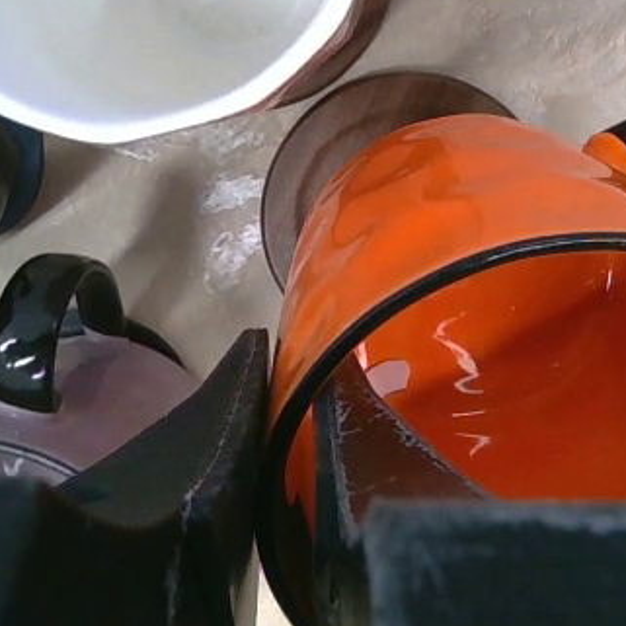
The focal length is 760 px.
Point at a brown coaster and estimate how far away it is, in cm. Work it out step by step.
Location: (387, 102)
Endpoints: (262, 222), (455, 80)
Span in pixels = sqrt((455 - 262)^2 + (222 - 80)^2) = 240 px
True span: about 7.3 cm
Depth = focal length * true span / span in pixels = 760 * 7.3 / 240 = 23.1 cm
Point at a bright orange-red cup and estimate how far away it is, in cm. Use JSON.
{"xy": [586, 342], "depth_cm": 17.2}
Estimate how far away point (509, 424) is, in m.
0.17
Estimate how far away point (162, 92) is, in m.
0.14
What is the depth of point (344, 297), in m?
0.11
